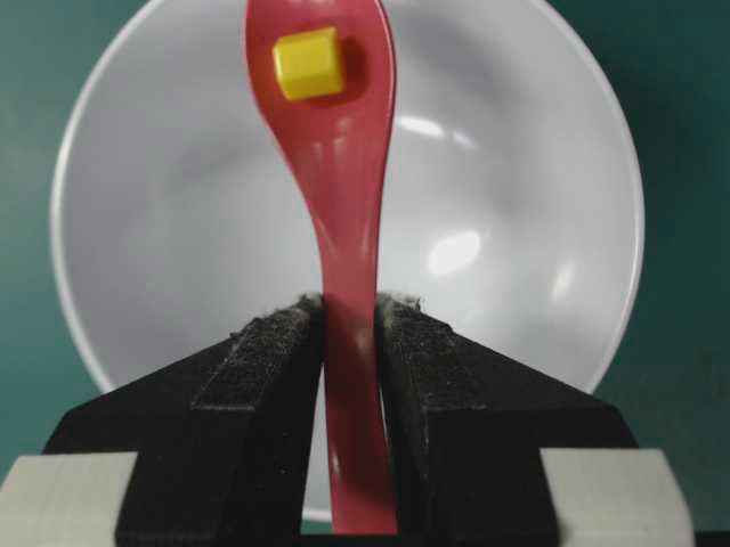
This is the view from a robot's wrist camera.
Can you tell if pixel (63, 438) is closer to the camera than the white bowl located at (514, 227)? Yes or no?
Yes.

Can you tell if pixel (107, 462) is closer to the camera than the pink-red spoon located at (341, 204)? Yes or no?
Yes.

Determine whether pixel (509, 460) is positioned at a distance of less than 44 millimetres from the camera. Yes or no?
No.

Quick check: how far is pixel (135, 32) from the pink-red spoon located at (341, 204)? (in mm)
Roughly 79 millimetres.

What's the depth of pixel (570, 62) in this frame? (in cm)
Roughly 18.9 centimetres.

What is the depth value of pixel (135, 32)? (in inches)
Roughly 7.6 inches.

